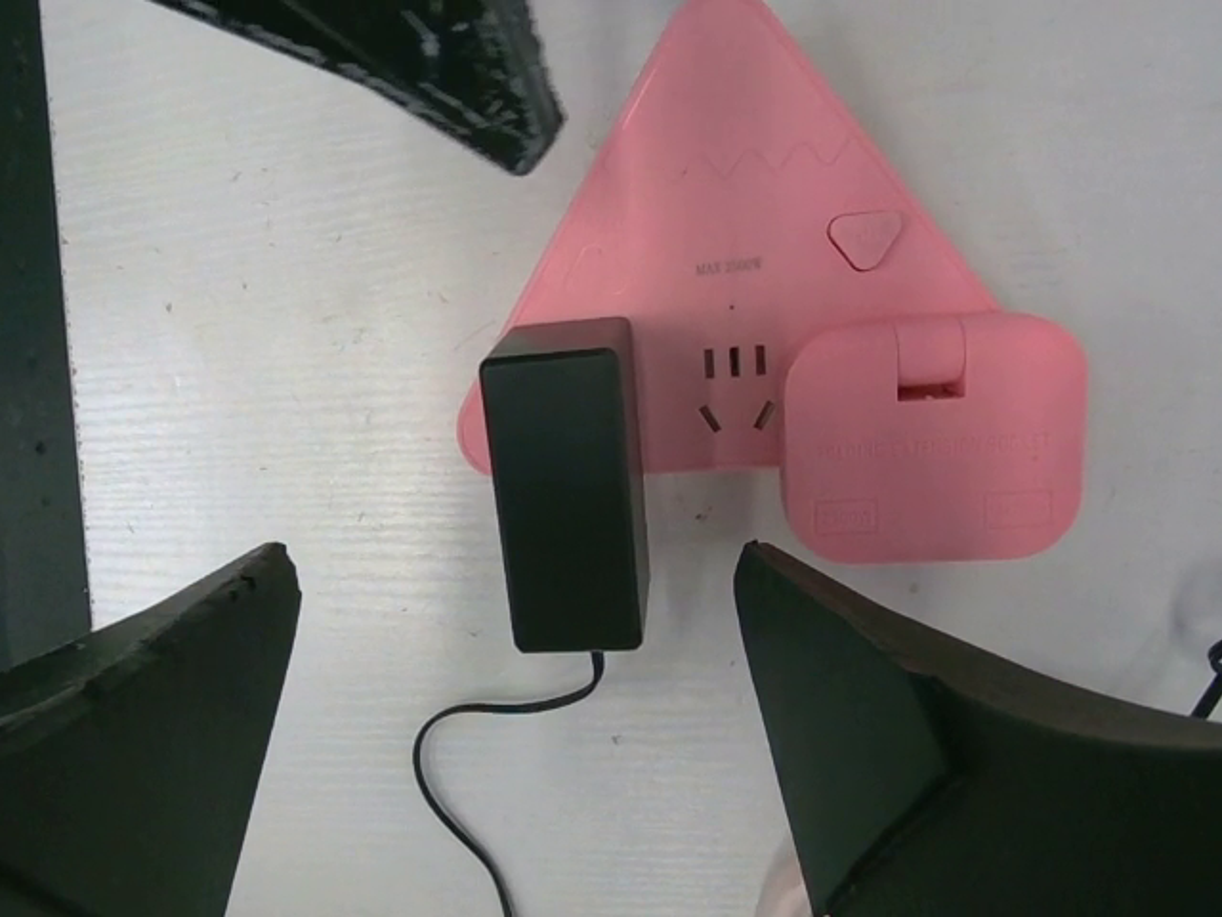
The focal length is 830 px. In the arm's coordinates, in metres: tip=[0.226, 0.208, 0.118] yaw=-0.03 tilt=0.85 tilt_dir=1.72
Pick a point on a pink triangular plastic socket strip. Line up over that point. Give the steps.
Pink triangular plastic socket strip: pixel (751, 237)
Where the gripper would land: (549, 538)
Offset right in the image ~ 0.044 m
Offset up in the image ~ 0.071 m
Image right, in the arm's axes = (cos(yaw), sin(yaw)) = (cos(-0.03), sin(-0.03)) = (1.000, -0.030)
Image up, in the arm's axes = (-sin(yaw), cos(yaw)) = (0.030, 1.000)
Move = offset right * image right + offset up * image up = 0.044 * (1.000, -0.030) + 0.071 * (0.030, 1.000) = (0.046, 0.070) m
Goal = tip + move = (0.226, 0.208) + (0.046, 0.070) = (0.272, 0.278) m
Distance to move = sqrt(0.046**2 + 0.070**2) = 0.084 m
Already lined up (within 0.02 m)? 0.084 >= 0.02, so no
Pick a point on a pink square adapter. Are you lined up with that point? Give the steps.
Pink square adapter: pixel (835, 363)
Where the gripper would land: (549, 538)
Offset right in the image ~ 0.063 m
Offset up in the image ~ 0.039 m
Image right, in the arm's axes = (cos(yaw), sin(yaw)) = (cos(-0.03), sin(-0.03)) = (1.000, -0.030)
Image up, in the arm's axes = (-sin(yaw), cos(yaw)) = (0.030, 1.000)
Move = offset right * image right + offset up * image up = 0.063 * (1.000, -0.030) + 0.039 * (0.030, 1.000) = (0.064, 0.037) m
Goal = tip + move = (0.226, 0.208) + (0.064, 0.037) = (0.290, 0.245) m
Distance to move = sqrt(0.064**2 + 0.037**2) = 0.074 m
Lined up (within 0.02 m)? 0.074 >= 0.02, so no
